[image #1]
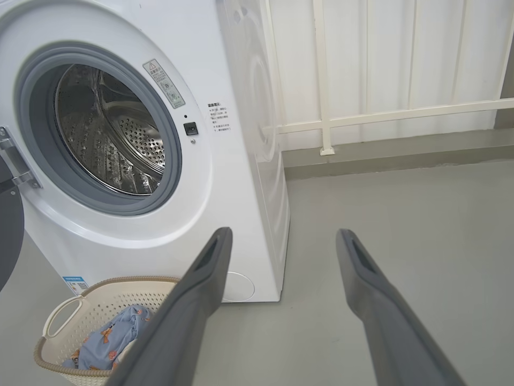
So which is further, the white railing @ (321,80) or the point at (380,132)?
The point at (380,132) is the more distant one.
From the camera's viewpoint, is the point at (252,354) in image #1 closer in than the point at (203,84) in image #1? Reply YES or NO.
NO
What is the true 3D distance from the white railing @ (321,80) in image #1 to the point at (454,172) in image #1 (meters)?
I get 0.686 m.
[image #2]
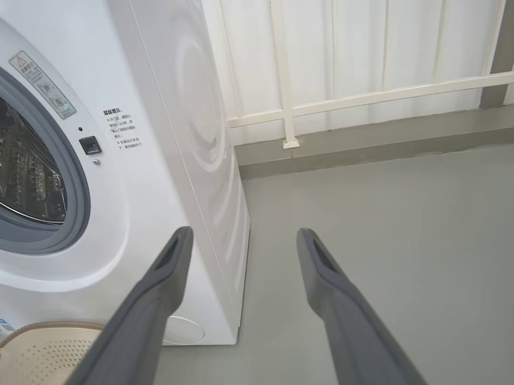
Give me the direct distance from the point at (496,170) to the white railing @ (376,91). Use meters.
About 0.492 m, straight-line.
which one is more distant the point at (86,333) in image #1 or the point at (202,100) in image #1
The point at (86,333) in image #1, I'd say.
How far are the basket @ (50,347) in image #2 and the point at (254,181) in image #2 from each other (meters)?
They're about 0.844 m apart.
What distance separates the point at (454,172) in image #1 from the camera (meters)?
1.059 m or so.
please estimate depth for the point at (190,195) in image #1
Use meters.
Depth: 0.547 m.
